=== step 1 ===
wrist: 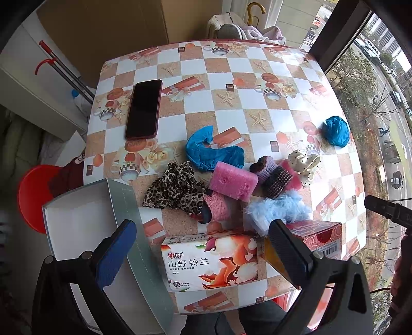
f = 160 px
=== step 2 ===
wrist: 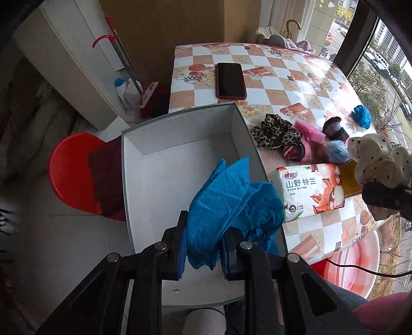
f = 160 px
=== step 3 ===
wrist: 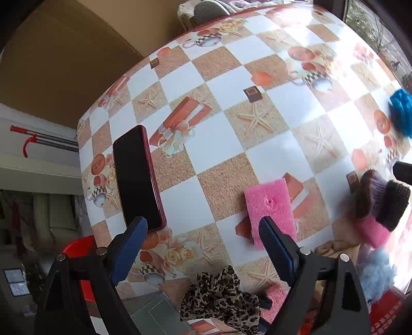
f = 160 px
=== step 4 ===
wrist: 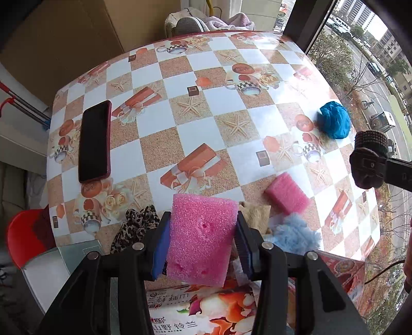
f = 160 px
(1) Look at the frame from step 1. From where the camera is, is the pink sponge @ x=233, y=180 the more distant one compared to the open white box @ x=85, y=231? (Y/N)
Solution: N
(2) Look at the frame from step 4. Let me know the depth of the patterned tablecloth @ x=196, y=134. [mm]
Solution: About 253 mm
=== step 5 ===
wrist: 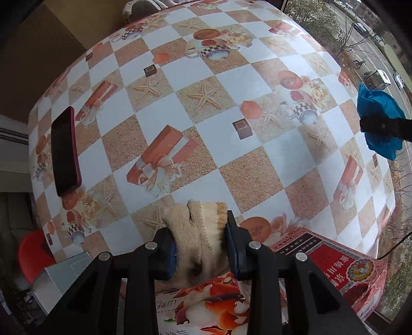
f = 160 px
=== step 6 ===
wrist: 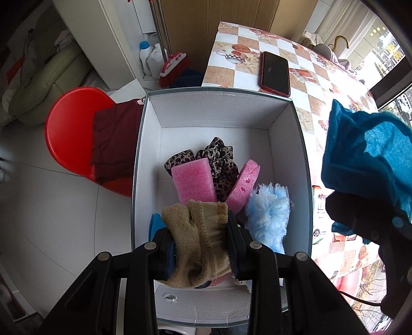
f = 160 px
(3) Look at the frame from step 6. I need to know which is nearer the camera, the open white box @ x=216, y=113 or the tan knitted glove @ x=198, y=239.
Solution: The tan knitted glove
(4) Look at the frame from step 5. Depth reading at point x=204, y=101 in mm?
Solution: About 201 mm
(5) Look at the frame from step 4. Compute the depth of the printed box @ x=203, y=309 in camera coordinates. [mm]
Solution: About 142 mm
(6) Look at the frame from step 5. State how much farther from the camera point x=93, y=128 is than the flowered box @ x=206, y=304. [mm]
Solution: About 82 mm
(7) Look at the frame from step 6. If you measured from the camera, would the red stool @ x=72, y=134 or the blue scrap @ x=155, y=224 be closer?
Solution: The blue scrap
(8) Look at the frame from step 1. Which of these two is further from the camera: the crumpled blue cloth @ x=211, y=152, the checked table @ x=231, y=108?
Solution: The checked table
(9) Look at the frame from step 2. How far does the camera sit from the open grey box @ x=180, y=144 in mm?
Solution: About 331 mm
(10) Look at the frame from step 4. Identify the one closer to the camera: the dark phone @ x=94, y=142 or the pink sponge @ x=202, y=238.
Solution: The pink sponge
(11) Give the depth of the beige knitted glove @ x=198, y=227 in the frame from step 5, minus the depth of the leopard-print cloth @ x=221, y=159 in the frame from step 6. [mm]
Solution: -126 mm
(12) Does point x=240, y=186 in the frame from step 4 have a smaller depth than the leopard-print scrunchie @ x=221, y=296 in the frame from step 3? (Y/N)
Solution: N
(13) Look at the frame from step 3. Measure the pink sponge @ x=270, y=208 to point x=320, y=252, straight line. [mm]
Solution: About 94 mm
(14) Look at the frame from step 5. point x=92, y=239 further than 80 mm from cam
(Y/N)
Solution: Y
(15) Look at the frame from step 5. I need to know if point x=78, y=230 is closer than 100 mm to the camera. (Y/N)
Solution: N
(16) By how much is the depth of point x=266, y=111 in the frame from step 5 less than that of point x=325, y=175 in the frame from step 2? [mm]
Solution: 35 mm
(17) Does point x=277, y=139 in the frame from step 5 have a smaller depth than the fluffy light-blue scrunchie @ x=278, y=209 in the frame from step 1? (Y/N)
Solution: Y
